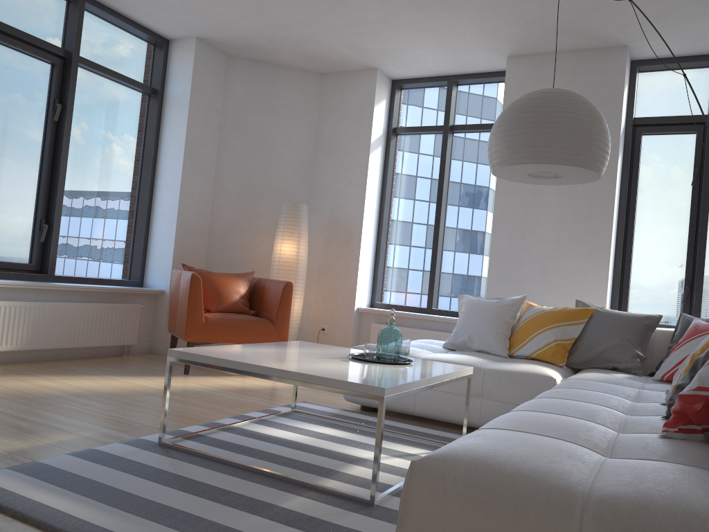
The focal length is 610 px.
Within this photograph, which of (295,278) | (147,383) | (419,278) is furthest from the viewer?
(419,278)

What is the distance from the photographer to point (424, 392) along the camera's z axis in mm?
3730

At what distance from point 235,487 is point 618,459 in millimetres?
1367

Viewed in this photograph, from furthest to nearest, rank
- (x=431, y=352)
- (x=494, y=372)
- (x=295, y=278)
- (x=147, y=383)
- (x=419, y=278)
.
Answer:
1. (x=419, y=278)
2. (x=295, y=278)
3. (x=147, y=383)
4. (x=431, y=352)
5. (x=494, y=372)

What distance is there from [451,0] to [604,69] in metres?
1.52

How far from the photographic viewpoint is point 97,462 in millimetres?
2441

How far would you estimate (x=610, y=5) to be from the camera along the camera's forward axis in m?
4.44

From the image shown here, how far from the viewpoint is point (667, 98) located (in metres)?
5.32

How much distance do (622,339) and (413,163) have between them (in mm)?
3160

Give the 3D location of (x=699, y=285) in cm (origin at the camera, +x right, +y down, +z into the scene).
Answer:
(281, 15, 499)

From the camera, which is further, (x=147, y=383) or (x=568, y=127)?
(x=147, y=383)

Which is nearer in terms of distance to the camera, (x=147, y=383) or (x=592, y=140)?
(x=592, y=140)

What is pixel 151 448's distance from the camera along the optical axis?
2.70 metres

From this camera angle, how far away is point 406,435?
335 centimetres

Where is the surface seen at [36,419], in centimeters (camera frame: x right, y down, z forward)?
(-158, 76, 304)

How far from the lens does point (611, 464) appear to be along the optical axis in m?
1.55

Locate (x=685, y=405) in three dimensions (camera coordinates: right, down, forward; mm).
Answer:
(1021, 431, 1897)

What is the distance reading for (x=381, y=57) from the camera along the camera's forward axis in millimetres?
5846

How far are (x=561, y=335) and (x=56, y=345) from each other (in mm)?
3733

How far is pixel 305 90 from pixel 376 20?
1531mm

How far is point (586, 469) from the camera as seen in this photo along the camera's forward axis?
1.48 metres

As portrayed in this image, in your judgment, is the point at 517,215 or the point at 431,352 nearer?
the point at 431,352

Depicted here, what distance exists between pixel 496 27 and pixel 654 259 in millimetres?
2375
